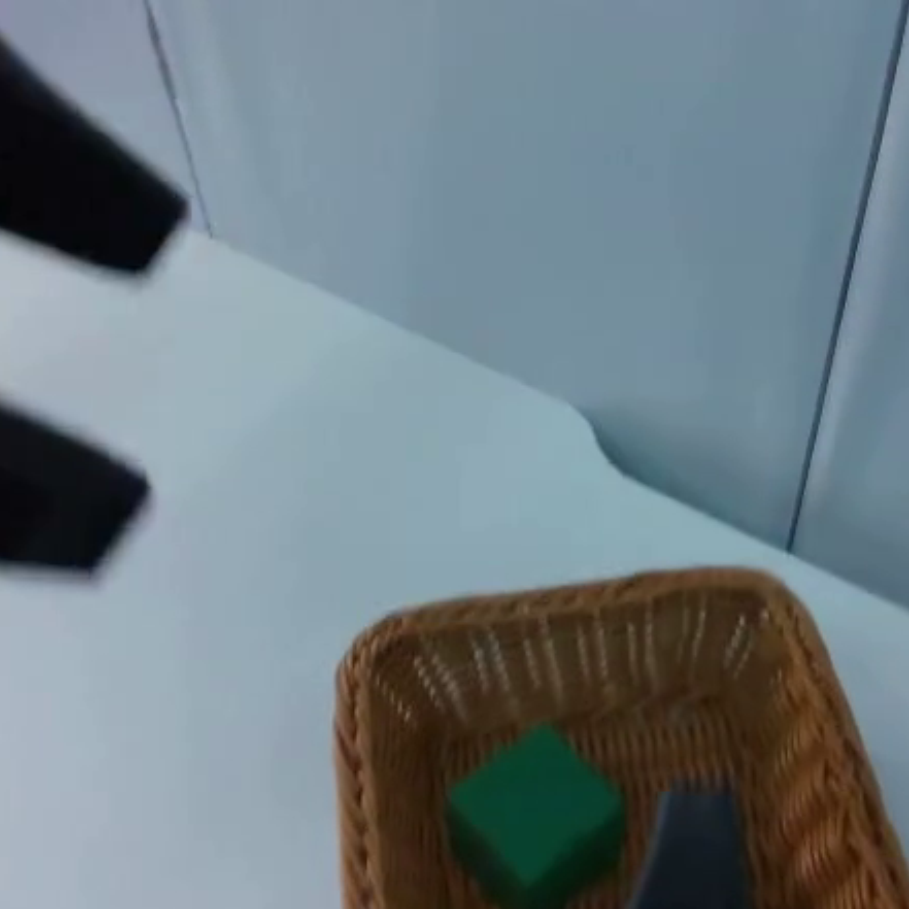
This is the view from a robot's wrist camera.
From the image, the width of the green cube is estimated at 0.063 m.
Measured from the camera, the basket is 0.547 m away.
